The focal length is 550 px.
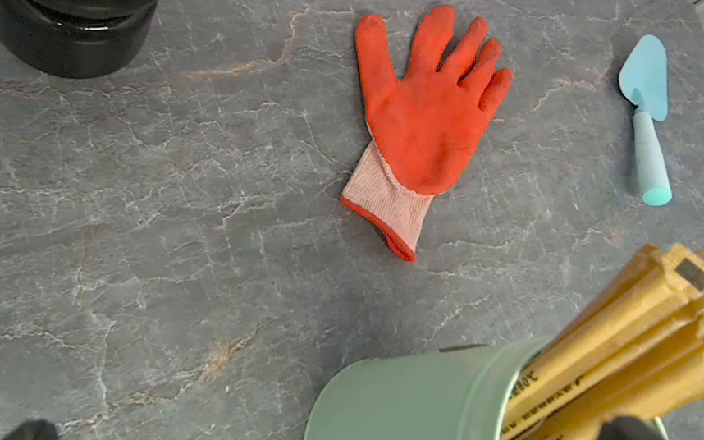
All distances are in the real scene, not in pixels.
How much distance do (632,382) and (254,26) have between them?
307mm

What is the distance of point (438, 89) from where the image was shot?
0.45m

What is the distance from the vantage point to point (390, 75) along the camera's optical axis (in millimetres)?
424

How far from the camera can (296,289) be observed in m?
0.36

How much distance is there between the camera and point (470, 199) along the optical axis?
1.486ft

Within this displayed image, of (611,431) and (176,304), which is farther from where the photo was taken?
(176,304)

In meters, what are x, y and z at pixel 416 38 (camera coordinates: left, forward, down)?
(-0.054, 0.459, -0.146)

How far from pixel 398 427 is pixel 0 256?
0.697ft

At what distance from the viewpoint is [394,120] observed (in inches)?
16.42

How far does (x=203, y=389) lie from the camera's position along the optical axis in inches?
12.45

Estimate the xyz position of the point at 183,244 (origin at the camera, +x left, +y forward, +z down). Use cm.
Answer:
(10.1, 32.8, 1.2)

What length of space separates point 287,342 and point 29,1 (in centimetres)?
22.9

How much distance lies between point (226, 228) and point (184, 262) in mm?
32

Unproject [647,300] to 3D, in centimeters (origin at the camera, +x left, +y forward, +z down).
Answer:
(-9.5, 19.1, 2.3)

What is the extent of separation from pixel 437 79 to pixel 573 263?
18.9 cm

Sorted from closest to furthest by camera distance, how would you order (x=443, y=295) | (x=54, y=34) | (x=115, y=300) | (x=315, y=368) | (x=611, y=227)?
(x=54, y=34)
(x=115, y=300)
(x=315, y=368)
(x=443, y=295)
(x=611, y=227)

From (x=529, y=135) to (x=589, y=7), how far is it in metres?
0.22

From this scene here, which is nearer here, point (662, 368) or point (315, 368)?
point (662, 368)

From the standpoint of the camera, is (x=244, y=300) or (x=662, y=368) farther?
(x=244, y=300)

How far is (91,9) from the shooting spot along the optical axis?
0.25 meters

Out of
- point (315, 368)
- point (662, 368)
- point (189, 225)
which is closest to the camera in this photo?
point (662, 368)

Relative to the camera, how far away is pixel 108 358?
29.5 centimetres

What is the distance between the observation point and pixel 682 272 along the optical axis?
190 millimetres
